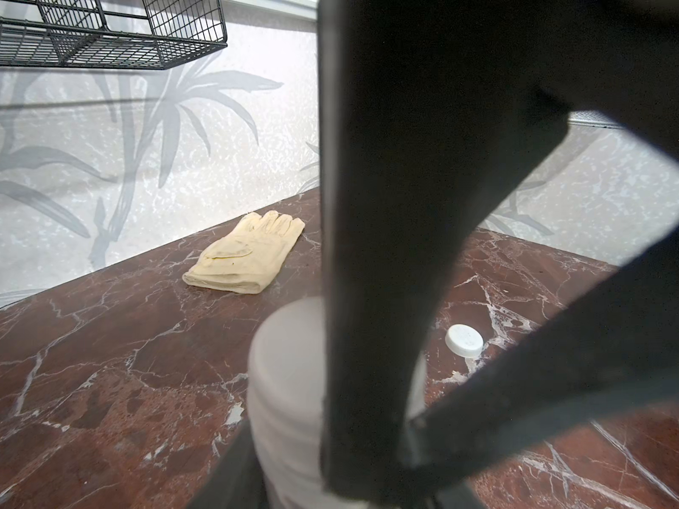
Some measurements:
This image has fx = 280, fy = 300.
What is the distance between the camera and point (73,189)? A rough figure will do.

approx. 17 inches

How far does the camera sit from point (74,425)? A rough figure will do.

approx. 10 inches

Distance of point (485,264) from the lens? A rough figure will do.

approx. 20 inches

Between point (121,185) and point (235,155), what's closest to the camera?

point (121,185)

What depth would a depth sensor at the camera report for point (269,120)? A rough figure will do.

approx. 27 inches

